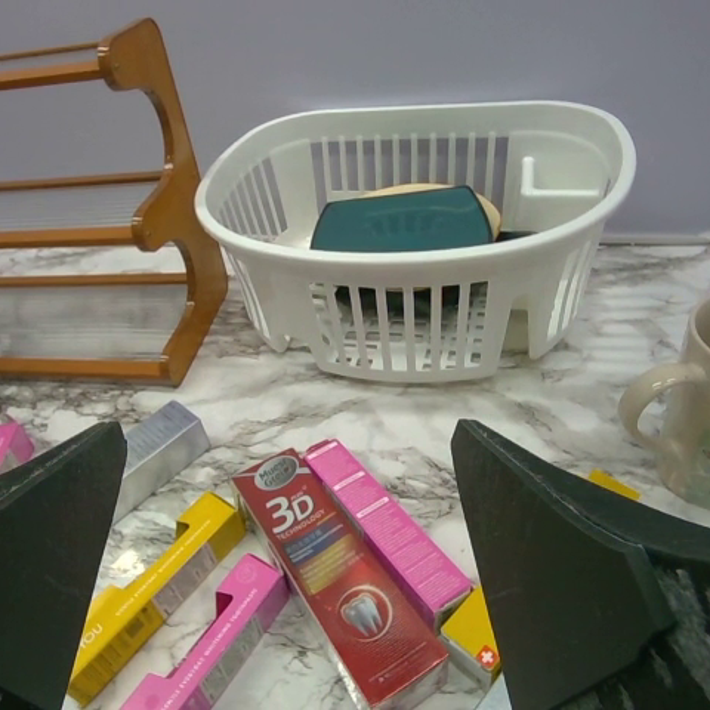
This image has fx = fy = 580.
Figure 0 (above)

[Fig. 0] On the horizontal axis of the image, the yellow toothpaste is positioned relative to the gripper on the left.
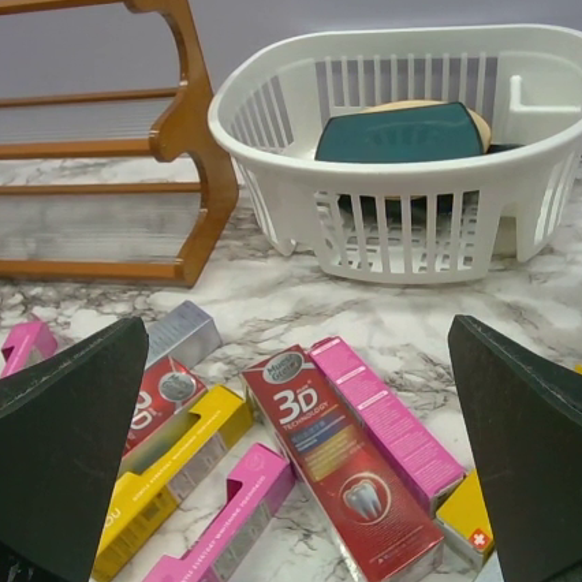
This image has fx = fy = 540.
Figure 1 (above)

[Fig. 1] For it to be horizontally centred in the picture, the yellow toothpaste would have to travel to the right.
